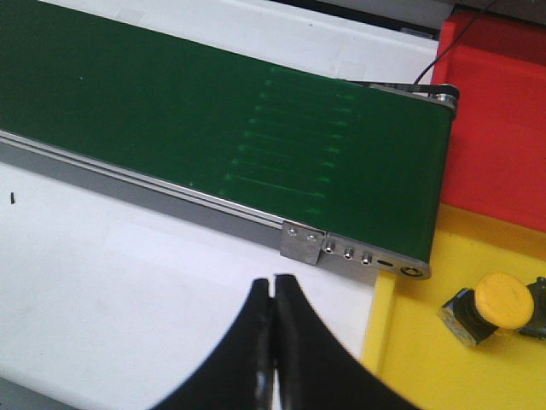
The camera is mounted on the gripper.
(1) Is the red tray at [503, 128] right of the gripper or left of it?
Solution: The side of the gripper that the red tray at [503, 128] is on is the right.
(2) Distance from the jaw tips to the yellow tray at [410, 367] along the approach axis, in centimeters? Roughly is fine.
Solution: Ignoring sideways offset, the yellow tray at [410, 367] is ahead of the fingertips along the tool axis by 17 centimeters.
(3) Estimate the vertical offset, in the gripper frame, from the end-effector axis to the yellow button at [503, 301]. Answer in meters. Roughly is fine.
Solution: For the arm to point straight at the yellow button at [503, 301], its up/down shift in the gripper frame is 0.10 meters down.
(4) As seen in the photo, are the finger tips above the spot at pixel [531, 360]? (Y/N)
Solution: Y.
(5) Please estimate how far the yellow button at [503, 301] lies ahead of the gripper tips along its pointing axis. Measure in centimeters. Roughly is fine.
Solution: The approach depth from the fingertips to the yellow button at [503, 301] is about 15 centimeters.
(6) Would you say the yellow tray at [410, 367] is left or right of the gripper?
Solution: To line up with the yellow tray at [410, 367], the gripper must shift right.
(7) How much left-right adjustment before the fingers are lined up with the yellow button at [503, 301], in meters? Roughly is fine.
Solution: The side offset from the fingertips to the yellow button at [503, 301] works out to 0.15 meters to the right.
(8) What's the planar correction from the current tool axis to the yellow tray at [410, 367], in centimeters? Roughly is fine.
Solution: Aligning the claw with the yellow tray at [410, 367] in the gripper's frame takes 11 centimeters to the right and 18 centimeters down.
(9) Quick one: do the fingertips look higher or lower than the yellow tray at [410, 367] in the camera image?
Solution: In the camera image, the fingertips appear higher than the yellow tray at [410, 367].
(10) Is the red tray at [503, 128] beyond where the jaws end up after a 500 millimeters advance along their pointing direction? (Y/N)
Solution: N
